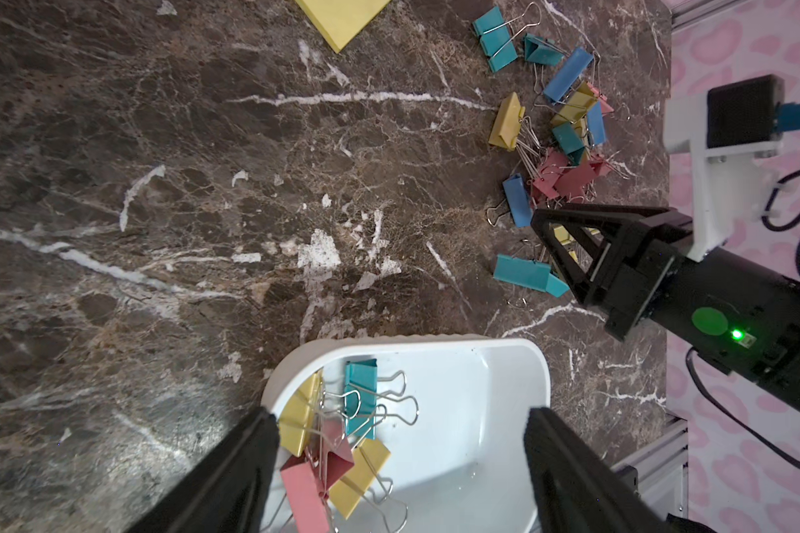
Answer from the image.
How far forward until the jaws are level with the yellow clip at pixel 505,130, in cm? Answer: ~28.5 cm
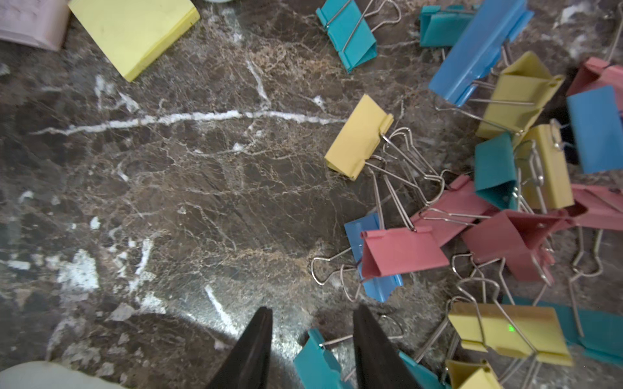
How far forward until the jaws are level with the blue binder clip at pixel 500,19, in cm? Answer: ~7.6 cm
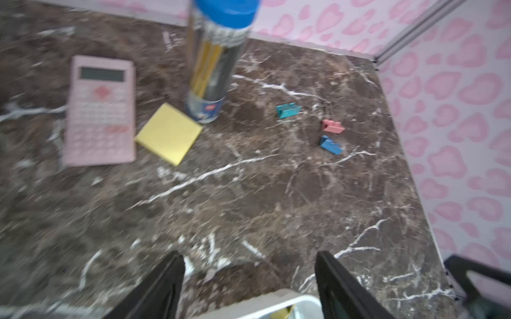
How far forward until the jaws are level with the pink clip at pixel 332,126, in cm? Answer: ~35.3 cm
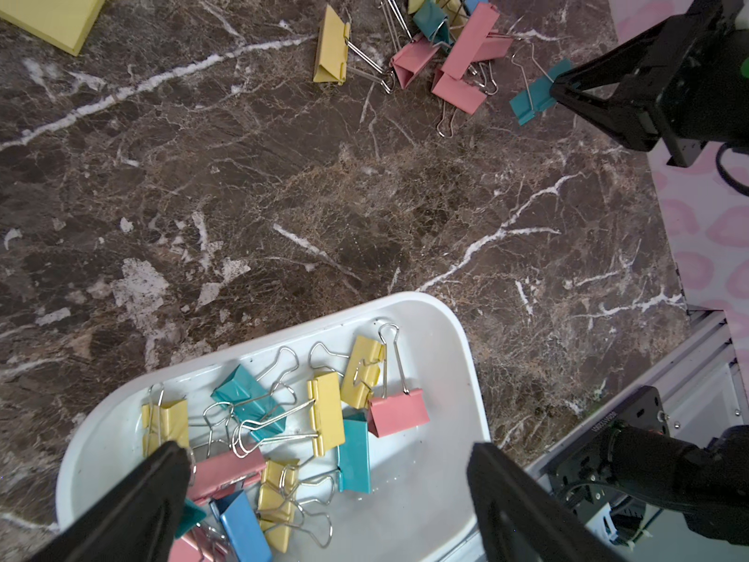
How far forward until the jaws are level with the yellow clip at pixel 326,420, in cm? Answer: ~10.0 cm
